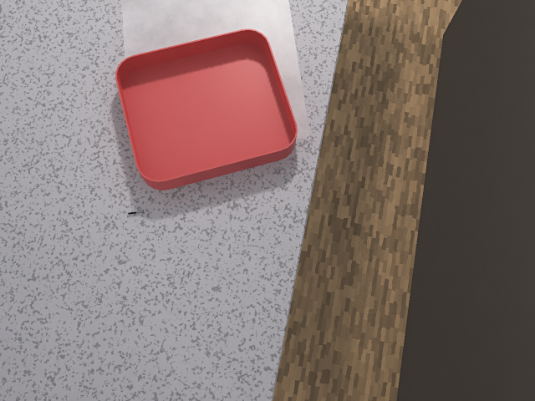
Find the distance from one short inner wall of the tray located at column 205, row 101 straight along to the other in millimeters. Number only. 228
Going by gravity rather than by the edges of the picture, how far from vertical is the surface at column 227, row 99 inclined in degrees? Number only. 90
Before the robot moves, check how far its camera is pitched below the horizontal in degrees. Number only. 73
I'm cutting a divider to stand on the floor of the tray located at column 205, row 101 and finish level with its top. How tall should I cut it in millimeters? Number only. 35
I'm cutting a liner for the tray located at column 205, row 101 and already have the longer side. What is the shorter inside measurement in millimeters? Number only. 200
